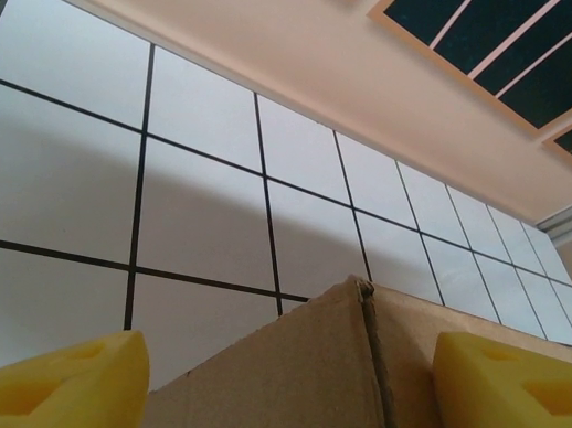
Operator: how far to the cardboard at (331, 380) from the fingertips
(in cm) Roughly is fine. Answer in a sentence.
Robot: From the end effector fingertips to the cardboard at (331, 380) it is 1 centimeter.
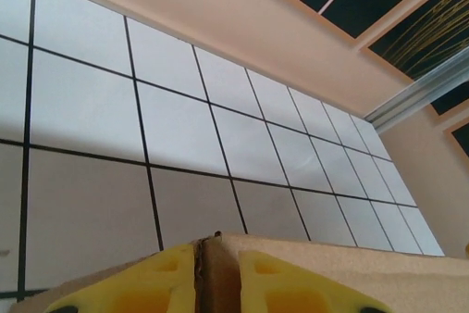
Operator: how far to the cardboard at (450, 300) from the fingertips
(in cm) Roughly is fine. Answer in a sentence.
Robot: From the end effector fingertips to the cardboard at (450, 300) it is 15 centimeters.
